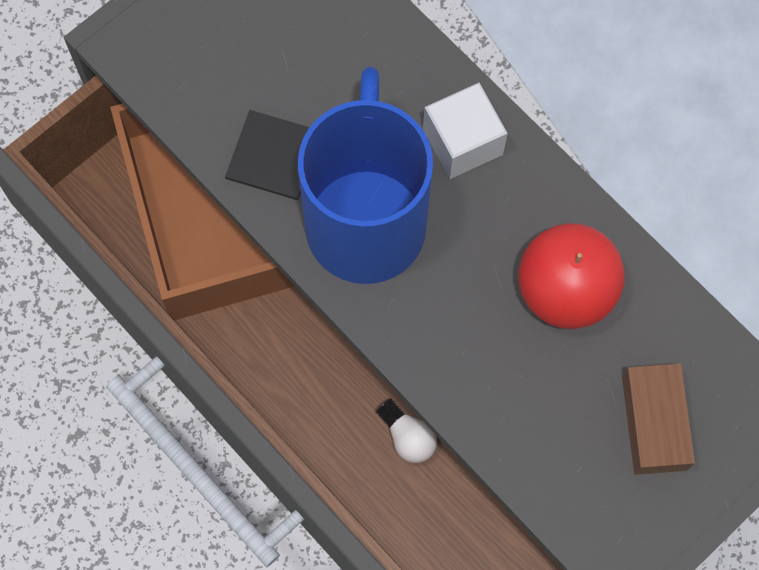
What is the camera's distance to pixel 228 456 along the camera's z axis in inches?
44.01

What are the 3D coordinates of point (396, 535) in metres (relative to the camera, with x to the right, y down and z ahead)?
(0.011, 0.157, 0.978)

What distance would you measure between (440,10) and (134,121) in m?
0.305

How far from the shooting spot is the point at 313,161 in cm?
86.9

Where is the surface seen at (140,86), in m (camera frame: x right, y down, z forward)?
(-0.146, -0.121, 0.952)

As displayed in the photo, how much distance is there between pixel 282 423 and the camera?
3.278ft

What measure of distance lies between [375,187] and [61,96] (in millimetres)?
375

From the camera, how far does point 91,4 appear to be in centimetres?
122.4

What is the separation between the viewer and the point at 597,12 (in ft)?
6.728

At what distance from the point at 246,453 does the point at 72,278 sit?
11.35 inches

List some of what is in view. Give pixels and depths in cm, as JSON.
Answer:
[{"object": "mug", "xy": [365, 183], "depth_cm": 92.9}]

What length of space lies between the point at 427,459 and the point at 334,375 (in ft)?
0.274

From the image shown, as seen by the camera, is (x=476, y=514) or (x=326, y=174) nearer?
(x=326, y=174)

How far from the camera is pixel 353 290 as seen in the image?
0.914m

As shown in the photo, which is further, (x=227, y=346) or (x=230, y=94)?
(x=227, y=346)

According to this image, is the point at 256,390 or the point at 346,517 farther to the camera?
the point at 256,390

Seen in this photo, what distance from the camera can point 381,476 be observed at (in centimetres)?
98.9

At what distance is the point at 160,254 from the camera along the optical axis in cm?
102.5
